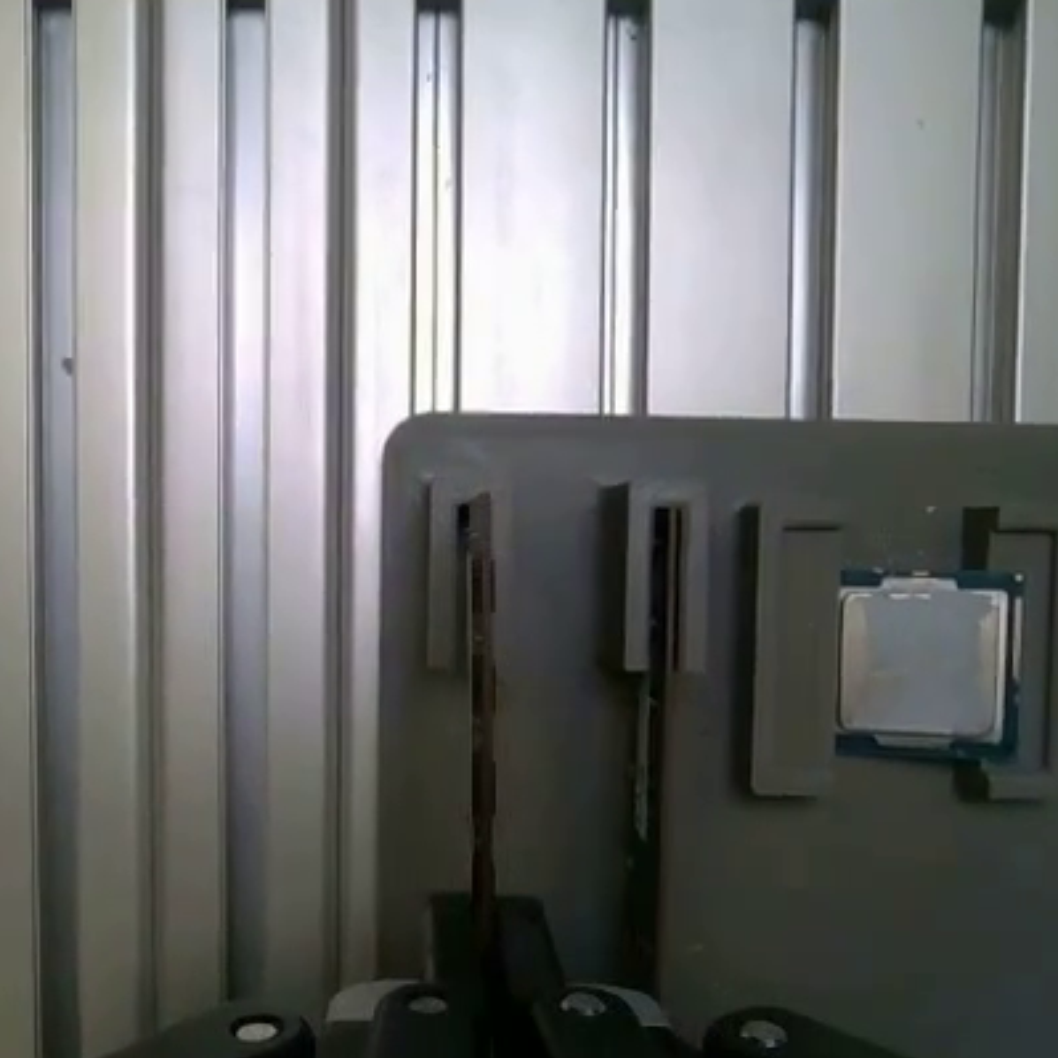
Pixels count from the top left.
width of the processor chip located at (926, 643) in mm? Tell me briefly.
Answer: I'd say 33 mm.
